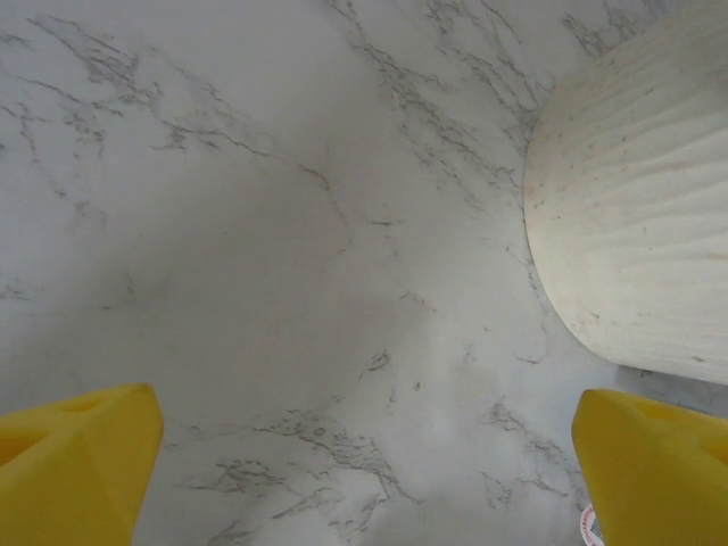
- I need to know: is the surface at x=484, y=439 nearer the camera than the surface at x=173, y=50 is? (Y/N)
- N.
- From the camera, how far is the surface at x=439, y=65?
- Estimated at 25.7 cm.
- How much extra depth does the surface at x=299, y=166 have over the surface at x=68, y=314?
- 4.6 cm, approximately.
